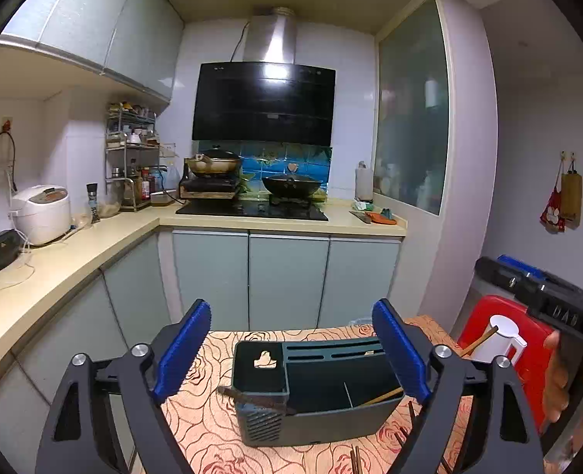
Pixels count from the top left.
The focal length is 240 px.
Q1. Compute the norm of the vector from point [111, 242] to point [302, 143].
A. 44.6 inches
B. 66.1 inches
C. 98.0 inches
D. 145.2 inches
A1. A.

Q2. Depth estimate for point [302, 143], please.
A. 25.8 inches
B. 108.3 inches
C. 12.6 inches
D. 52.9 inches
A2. D.

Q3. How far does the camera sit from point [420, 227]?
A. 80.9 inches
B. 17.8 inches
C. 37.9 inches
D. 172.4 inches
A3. C.

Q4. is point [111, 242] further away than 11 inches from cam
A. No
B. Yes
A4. B.

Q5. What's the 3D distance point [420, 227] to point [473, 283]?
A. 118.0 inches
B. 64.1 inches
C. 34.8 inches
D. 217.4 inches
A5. B.

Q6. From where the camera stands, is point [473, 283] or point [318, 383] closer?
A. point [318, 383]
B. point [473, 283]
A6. A.

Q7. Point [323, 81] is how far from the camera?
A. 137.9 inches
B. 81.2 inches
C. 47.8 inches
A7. C.

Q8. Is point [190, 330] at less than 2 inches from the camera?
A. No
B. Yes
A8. A.

